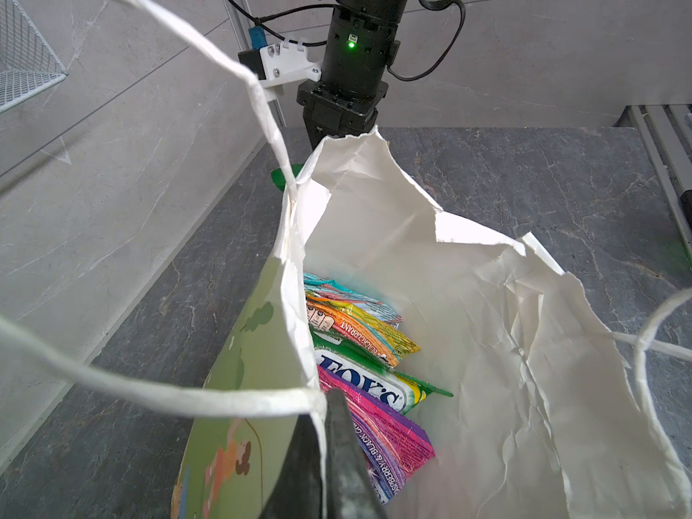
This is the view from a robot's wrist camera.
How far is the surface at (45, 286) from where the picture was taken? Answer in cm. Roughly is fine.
37
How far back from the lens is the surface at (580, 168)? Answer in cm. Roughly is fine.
47
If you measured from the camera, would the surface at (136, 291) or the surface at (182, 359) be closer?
surface at (182, 359)
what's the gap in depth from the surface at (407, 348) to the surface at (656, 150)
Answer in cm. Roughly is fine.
20
